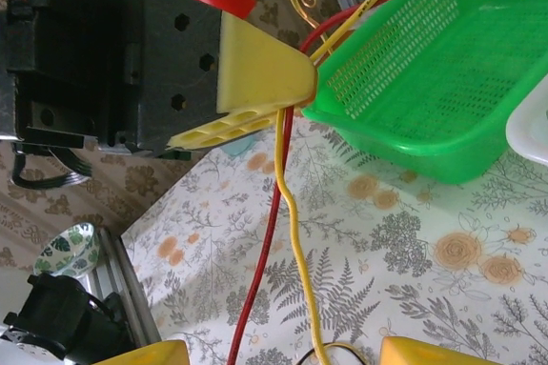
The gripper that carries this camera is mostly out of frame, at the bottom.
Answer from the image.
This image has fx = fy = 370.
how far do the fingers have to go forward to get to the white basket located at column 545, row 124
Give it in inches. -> Approximately 8.6 inches.
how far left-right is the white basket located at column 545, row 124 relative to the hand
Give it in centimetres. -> Right: 20.7 centimetres.
